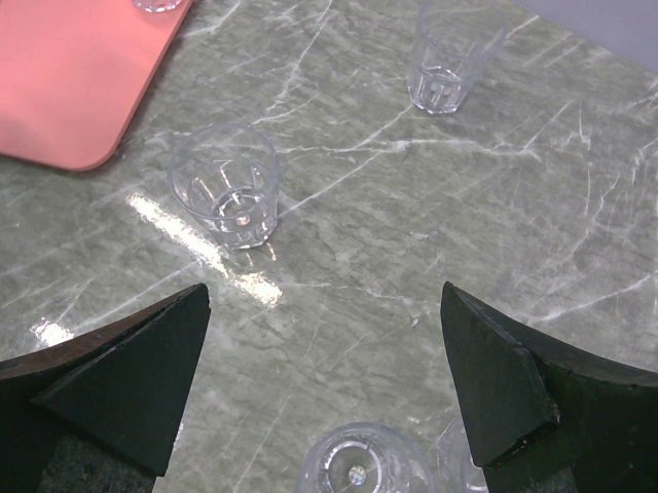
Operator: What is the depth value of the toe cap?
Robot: I don't see any toe cap in this image.
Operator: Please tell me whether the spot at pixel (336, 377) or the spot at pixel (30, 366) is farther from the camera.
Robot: The spot at pixel (336, 377).
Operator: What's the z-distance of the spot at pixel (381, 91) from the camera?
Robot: 17.7 in.
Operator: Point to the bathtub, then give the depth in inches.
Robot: This photo doesn't show any bathtub.
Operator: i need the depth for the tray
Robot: 17.0 in.
